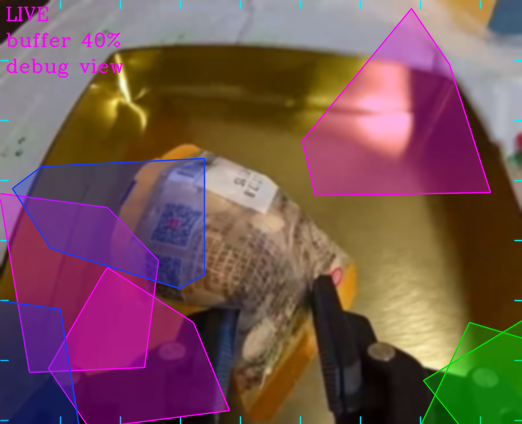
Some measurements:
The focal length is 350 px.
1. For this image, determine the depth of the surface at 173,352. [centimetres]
7.9
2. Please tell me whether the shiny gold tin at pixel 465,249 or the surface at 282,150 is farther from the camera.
surface at 282,150
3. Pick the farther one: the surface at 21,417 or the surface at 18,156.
surface at 18,156
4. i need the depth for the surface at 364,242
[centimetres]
20.6
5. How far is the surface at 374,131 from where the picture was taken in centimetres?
25.9
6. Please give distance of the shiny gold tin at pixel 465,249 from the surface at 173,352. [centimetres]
19.8
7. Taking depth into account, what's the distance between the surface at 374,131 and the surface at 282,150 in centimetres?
7.8
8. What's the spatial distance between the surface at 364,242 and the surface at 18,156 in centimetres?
26.2
